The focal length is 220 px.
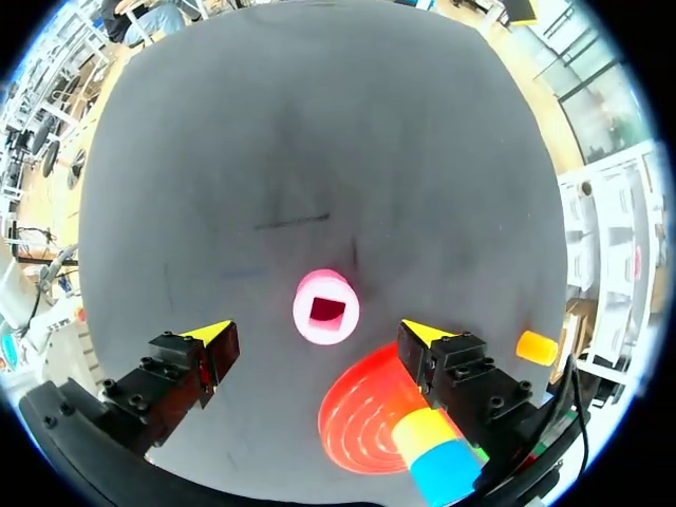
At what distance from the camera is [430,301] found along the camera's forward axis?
15.8 centimetres

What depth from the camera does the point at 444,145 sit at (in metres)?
0.161

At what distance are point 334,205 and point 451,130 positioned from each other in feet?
0.442

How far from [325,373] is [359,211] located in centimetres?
12.7

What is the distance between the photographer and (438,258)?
159 millimetres

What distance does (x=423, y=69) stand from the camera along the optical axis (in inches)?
6.43

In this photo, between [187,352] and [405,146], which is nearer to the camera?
[187,352]

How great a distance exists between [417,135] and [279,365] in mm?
220

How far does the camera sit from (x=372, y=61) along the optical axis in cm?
16.3

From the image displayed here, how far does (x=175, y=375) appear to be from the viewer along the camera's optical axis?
5.2cm

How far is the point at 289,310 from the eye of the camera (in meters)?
0.156

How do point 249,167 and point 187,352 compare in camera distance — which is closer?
point 187,352

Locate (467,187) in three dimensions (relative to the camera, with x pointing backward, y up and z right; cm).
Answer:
(-16.1, 5.1, 12.3)

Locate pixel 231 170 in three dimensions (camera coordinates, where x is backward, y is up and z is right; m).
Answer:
(-0.159, 0.060, -0.074)

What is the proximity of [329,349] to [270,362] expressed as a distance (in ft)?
0.156

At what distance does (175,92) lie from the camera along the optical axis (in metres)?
0.160
